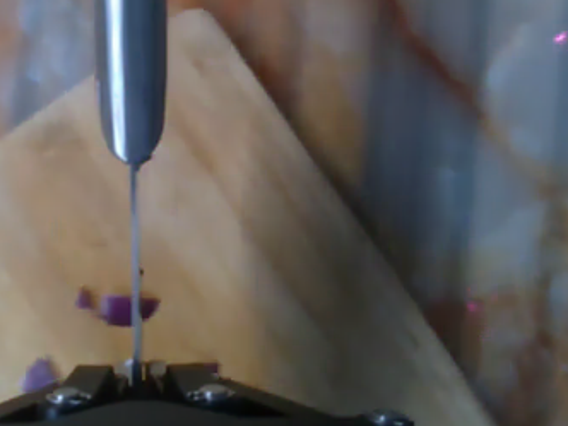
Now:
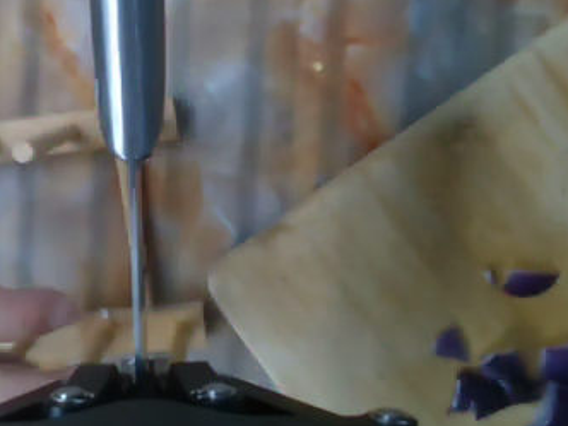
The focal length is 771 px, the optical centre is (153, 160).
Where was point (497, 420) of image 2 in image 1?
out of view
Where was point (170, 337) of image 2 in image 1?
out of view
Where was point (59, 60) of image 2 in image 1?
out of view
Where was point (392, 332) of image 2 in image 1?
out of view
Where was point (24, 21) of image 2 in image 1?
out of view
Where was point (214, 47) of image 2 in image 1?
out of view
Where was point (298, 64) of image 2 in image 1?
out of view
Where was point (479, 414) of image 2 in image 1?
out of view
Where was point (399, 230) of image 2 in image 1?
out of view
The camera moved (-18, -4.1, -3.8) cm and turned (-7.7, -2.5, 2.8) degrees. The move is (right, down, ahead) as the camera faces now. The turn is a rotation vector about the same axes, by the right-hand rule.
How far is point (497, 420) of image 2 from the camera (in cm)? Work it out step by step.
In image 1: out of view, so can't triangulate
Estimated depth: about 39.5 cm
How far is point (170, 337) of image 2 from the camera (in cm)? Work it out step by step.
In image 1: out of view, so can't triangulate
Estimated depth: about 40.6 cm
